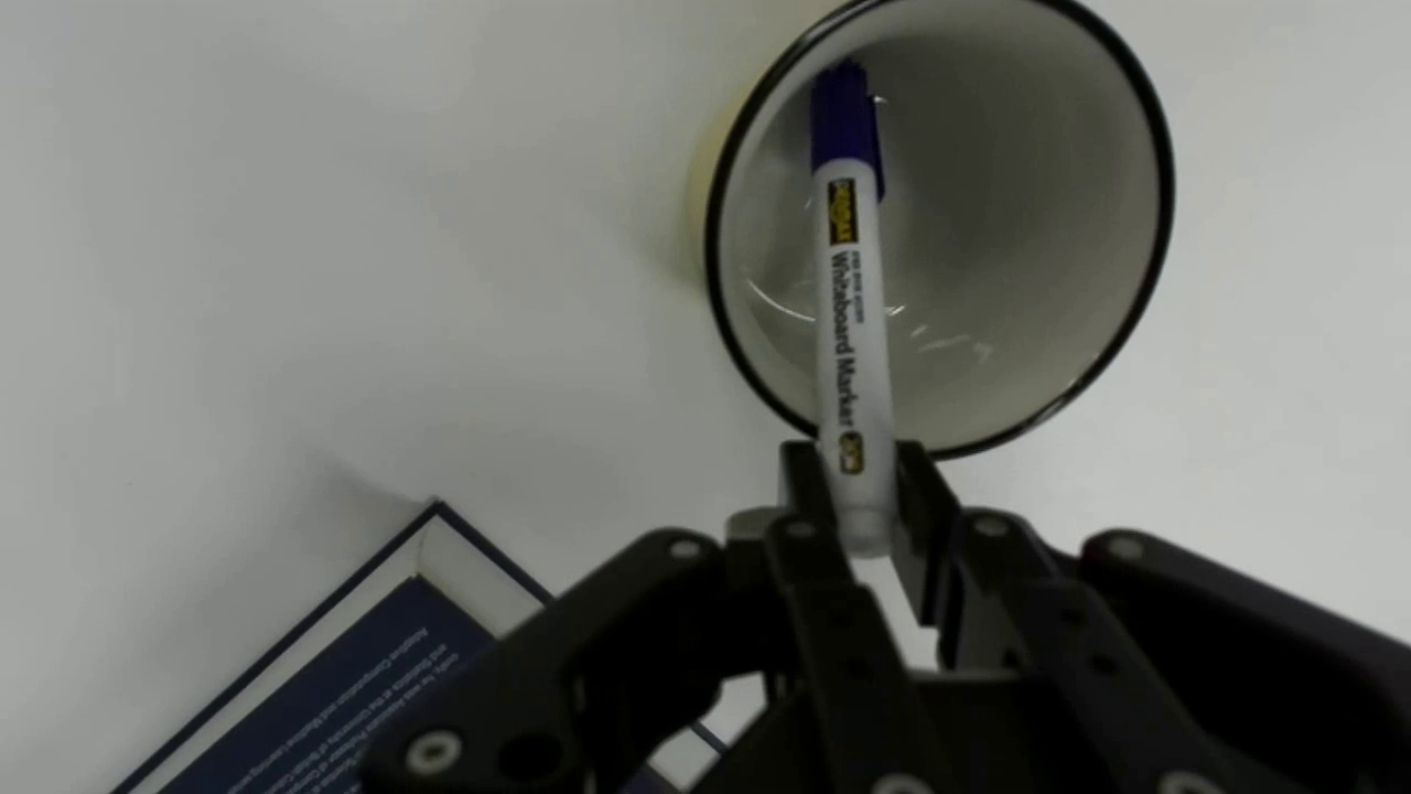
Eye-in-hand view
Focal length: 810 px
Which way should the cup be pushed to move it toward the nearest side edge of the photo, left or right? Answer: Right.
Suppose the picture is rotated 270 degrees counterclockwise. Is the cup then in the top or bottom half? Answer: Bottom.
